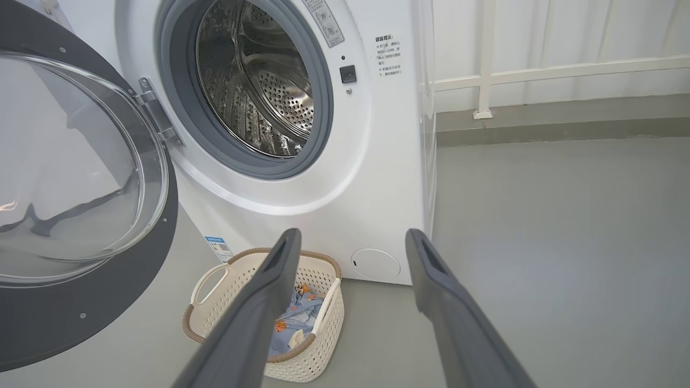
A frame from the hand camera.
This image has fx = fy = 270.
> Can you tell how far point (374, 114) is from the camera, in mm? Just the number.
361
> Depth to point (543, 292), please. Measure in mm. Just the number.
486
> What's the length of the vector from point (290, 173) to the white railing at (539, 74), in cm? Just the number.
95.7
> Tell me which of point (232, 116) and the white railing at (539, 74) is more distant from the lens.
white railing at (539, 74)
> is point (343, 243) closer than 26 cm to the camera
No
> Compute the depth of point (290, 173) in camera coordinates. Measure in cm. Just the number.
49.4
